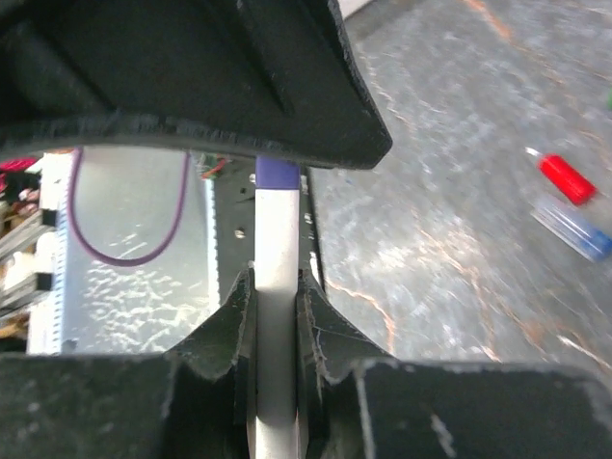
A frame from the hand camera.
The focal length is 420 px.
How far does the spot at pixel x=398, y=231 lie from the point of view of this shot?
The depth is 301 mm.
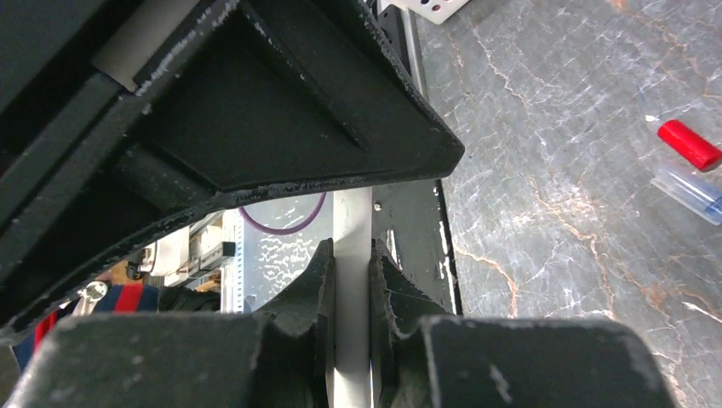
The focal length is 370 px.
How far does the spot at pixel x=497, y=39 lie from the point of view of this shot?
The depth is 316 mm.
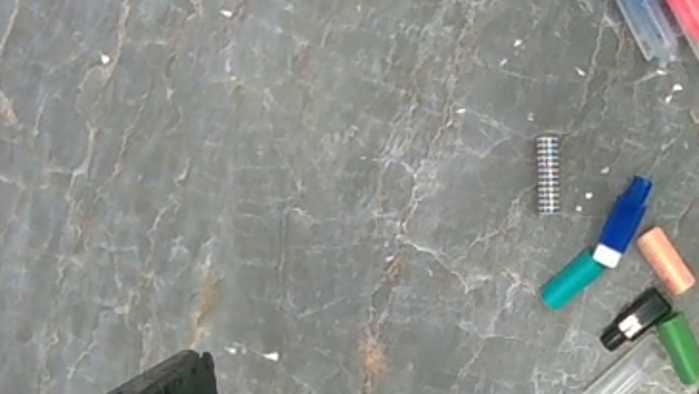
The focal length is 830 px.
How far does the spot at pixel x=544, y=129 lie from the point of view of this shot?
The depth is 376 mm.
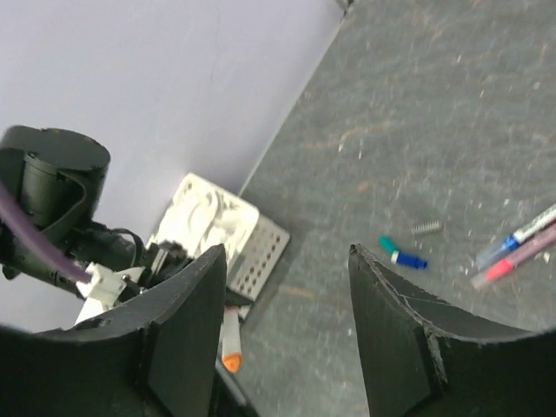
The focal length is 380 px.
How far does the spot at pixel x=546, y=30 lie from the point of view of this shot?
The depth is 430 mm.
